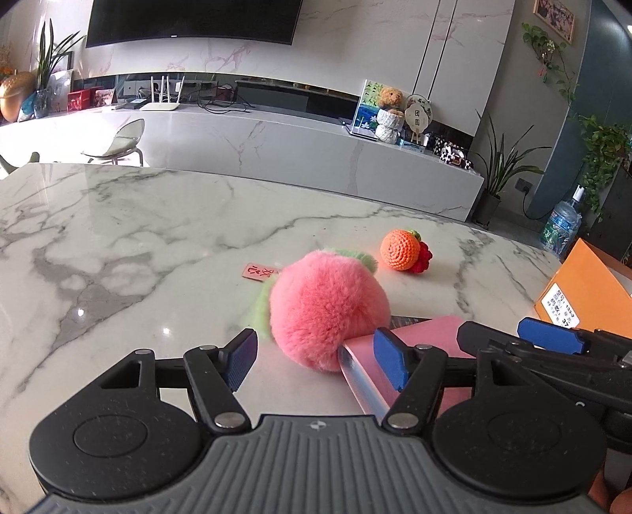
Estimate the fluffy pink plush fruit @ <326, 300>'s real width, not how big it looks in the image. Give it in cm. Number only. 7.6
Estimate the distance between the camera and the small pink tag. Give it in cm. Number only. 26.2
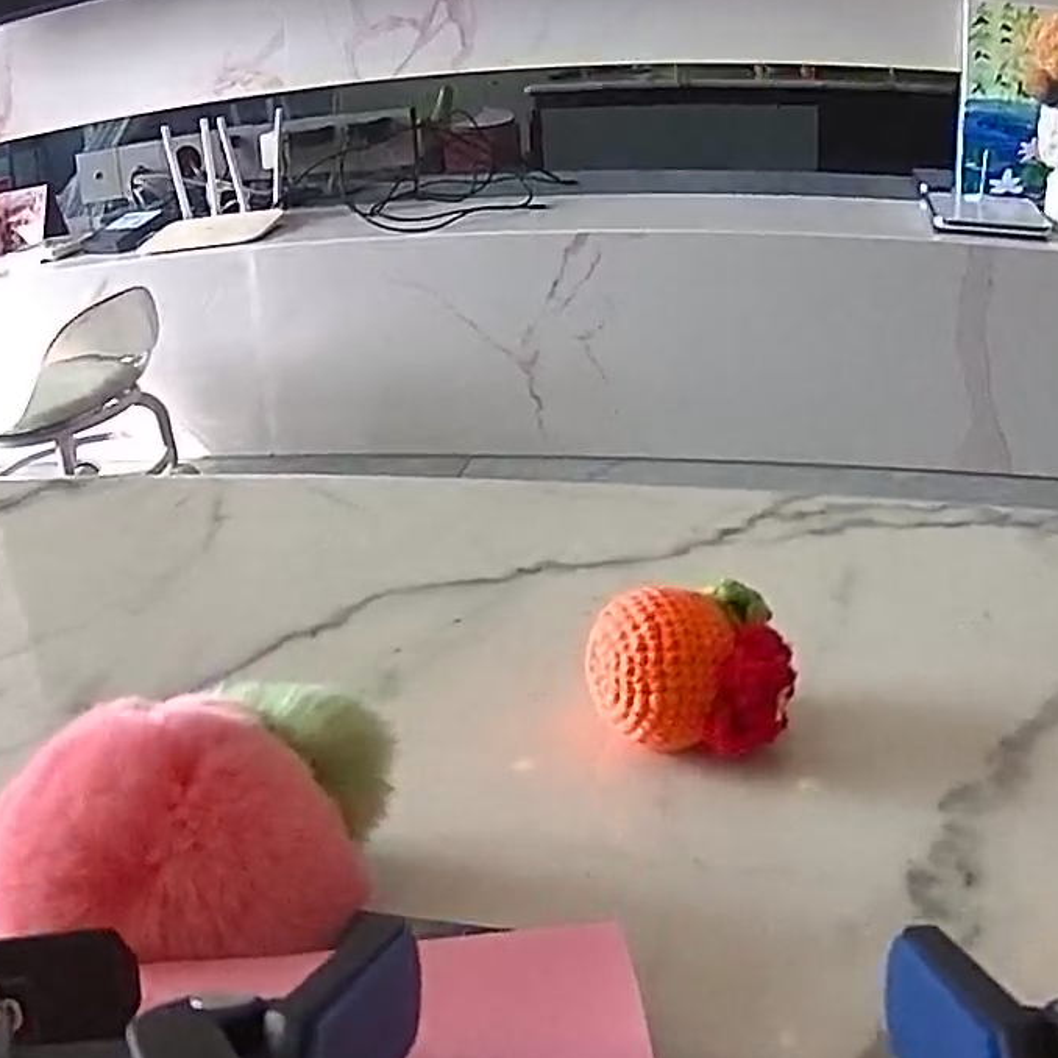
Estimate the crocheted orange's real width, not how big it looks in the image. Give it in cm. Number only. 5.4
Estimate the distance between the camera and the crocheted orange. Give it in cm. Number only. 29.4
